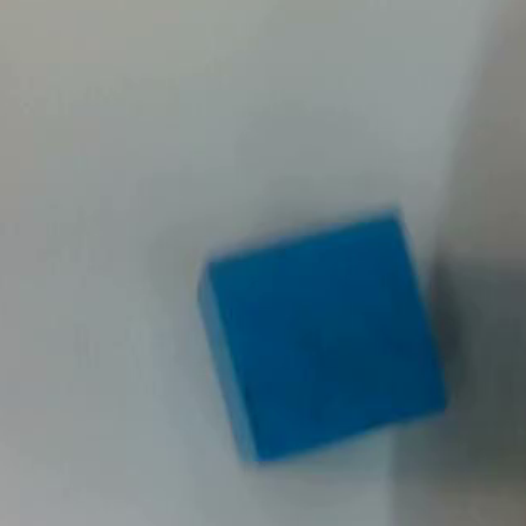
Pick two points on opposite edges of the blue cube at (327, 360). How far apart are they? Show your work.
Physical span ≈ 5.0 cm
Opposite edges: (294, 235), (348, 437)
Span in pixels = √((348 − 294)² + (437 − 235)²) = 209 px
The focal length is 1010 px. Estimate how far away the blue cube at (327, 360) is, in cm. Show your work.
Distance = focal length × physical span / span in pixels = 1010 × 5.0 / 209 = 24.2 cm
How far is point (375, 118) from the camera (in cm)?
30.0
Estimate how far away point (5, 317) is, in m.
0.280
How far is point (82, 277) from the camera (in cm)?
28.4
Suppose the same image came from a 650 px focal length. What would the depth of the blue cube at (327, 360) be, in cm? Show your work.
Distance = focal length × physical span / span in pixels = 650 × 5.0 / 209 = 15.6 cm
